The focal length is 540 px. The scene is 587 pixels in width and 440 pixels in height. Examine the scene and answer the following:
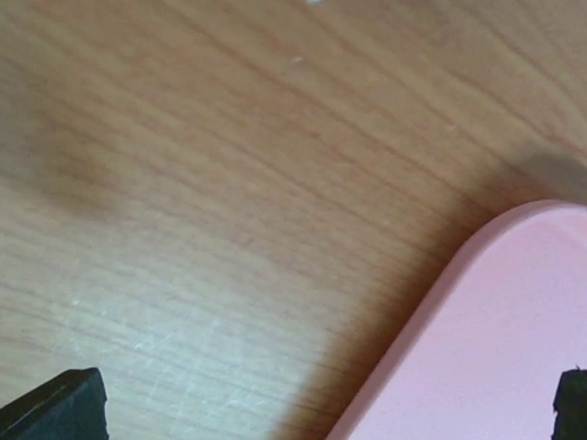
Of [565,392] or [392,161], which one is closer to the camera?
[565,392]

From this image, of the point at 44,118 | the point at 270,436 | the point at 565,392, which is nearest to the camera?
the point at 565,392

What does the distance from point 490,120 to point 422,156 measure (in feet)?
0.073

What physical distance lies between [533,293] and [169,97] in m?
0.130

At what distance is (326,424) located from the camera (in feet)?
0.565

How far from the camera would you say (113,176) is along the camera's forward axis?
0.399ft

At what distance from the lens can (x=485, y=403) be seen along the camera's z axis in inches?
7.41

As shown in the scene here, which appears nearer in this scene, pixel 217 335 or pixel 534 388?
pixel 217 335

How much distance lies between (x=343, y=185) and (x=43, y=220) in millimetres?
71

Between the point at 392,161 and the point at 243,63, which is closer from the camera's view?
the point at 243,63

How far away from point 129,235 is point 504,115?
10.4cm

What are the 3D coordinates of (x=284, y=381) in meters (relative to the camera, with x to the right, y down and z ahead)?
(-0.002, 0.048, 0.160)

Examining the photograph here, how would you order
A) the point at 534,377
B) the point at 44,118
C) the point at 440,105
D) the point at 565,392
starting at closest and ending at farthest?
1. the point at 565,392
2. the point at 44,118
3. the point at 440,105
4. the point at 534,377

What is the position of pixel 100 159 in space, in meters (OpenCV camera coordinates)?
(-0.042, -0.013, 0.119)

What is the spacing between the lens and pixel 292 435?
16.9cm

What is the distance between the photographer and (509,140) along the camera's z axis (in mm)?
149

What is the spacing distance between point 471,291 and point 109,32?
0.405 ft

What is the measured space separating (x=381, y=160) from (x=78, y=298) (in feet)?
0.270

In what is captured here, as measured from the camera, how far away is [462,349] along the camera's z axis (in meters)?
0.173

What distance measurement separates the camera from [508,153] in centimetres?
15.1

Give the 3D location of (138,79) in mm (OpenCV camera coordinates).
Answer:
(-33, -30, 115)

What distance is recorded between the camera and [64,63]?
110mm

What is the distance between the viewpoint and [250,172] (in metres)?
0.130
